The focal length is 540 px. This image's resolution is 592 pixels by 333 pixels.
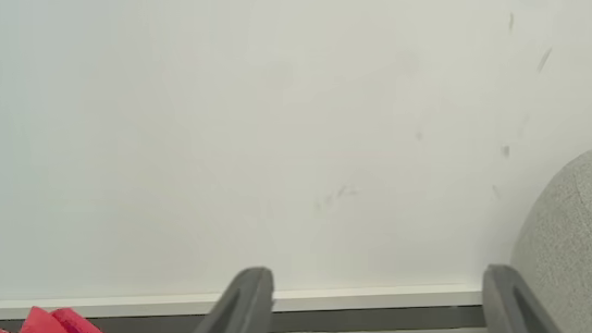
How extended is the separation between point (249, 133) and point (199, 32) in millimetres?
102

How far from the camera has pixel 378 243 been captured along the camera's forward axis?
598 millimetres

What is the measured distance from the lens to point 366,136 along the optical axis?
54.7 centimetres

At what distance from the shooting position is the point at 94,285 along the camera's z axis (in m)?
0.715

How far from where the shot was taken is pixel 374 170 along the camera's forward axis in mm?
561

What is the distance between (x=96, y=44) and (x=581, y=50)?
0.453 m

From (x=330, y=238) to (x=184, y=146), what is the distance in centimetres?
18.3

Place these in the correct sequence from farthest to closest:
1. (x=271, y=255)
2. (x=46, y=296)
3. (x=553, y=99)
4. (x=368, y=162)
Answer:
(x=46, y=296) → (x=271, y=255) → (x=368, y=162) → (x=553, y=99)

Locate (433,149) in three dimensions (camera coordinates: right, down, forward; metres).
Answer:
(0.140, -0.019, 0.537)

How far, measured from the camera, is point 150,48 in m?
0.556

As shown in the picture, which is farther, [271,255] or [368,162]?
[271,255]

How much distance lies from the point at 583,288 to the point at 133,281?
56.7cm

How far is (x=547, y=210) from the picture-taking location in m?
0.359

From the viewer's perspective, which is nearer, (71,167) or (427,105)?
(427,105)

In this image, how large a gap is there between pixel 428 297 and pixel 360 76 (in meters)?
0.269

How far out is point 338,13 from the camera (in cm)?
50.2

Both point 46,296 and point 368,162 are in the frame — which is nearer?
point 368,162

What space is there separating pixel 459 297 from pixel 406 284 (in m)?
0.067

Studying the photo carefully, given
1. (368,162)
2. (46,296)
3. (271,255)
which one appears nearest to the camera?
(368,162)

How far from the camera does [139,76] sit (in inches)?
22.50

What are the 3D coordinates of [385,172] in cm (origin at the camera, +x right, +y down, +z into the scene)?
(9.4, 0.5, 55.9)

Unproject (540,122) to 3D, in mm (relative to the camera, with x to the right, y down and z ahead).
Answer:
(238, -46, 500)

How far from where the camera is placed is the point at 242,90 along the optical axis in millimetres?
555
